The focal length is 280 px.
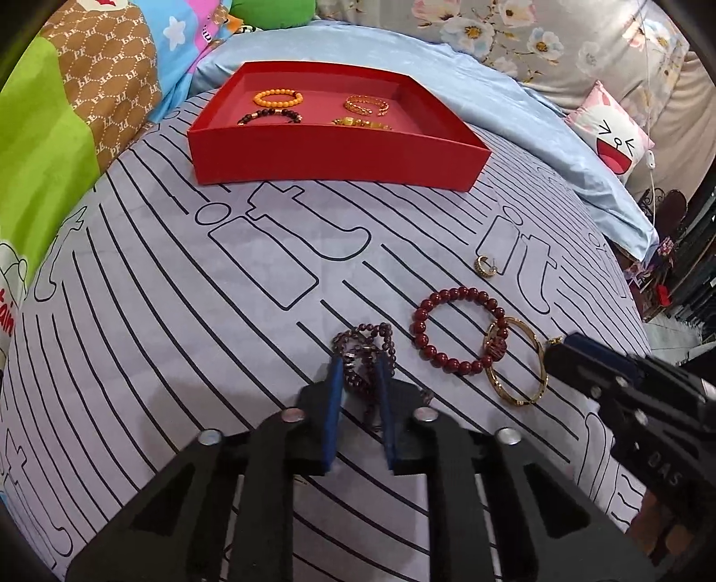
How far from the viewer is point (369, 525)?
3.67 inches

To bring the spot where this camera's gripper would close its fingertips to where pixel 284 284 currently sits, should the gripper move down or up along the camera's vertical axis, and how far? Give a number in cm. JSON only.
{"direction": "up", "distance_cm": 3.9}

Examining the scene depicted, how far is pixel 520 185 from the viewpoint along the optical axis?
28.5 centimetres

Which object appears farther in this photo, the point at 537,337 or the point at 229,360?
the point at 537,337

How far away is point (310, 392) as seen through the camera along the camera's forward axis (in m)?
0.091

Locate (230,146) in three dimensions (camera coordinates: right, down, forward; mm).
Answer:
(-88, -100, 157)

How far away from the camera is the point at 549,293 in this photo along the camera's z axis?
0.193 m

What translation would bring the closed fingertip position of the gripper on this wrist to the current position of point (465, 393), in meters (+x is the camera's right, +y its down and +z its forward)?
(0.060, 0.023, 0.007)

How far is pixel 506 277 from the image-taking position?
190mm

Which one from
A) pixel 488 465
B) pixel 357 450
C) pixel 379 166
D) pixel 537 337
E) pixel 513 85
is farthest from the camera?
pixel 513 85

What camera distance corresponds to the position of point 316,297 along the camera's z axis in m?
0.150

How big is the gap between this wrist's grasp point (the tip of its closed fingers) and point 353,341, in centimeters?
1.3

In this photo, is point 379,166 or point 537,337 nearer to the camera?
point 537,337

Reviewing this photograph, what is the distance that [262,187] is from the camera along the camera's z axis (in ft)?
0.619

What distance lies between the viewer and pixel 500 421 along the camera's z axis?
0.434 feet

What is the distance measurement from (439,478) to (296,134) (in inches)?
7.73

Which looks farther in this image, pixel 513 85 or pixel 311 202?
pixel 513 85

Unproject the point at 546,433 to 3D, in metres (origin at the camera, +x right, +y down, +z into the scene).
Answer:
(0.123, 0.093, 0.130)

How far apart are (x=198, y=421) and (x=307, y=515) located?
67mm

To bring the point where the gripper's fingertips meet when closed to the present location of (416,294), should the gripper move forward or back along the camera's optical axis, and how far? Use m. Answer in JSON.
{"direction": "forward", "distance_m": 0.034}

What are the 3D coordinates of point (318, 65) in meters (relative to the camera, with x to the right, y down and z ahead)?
(-0.054, -0.312, 0.284)

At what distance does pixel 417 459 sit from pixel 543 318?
0.173m

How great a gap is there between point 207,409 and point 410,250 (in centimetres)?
15.4

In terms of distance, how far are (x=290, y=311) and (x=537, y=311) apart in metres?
0.178

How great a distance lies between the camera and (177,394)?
4.22 inches

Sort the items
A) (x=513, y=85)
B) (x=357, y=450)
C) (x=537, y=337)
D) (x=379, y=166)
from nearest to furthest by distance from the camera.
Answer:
1. (x=357, y=450)
2. (x=537, y=337)
3. (x=379, y=166)
4. (x=513, y=85)

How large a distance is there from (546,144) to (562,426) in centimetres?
49.3
